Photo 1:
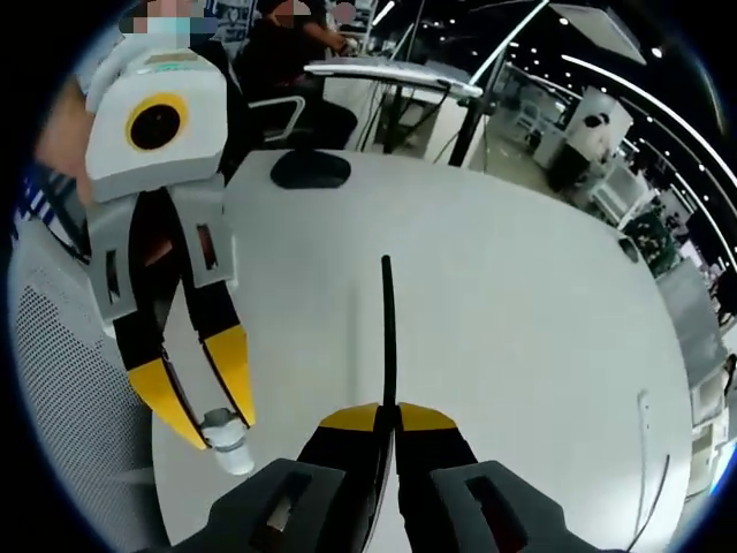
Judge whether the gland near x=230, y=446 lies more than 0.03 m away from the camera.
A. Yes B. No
A
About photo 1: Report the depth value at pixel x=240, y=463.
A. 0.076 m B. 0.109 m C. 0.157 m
A
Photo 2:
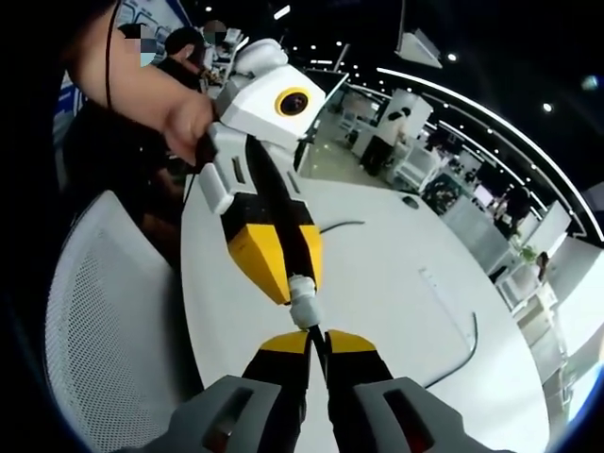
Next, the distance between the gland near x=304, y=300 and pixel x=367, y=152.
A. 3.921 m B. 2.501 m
A
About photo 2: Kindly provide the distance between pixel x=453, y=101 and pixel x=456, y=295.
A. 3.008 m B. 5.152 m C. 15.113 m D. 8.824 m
B
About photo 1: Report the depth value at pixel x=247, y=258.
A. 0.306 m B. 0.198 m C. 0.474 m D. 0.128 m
B
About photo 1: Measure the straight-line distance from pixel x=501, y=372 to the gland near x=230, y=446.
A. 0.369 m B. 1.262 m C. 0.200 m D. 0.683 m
C
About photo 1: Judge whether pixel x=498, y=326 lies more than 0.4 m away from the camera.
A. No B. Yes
A
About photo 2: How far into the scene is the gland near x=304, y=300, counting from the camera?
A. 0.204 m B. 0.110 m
B
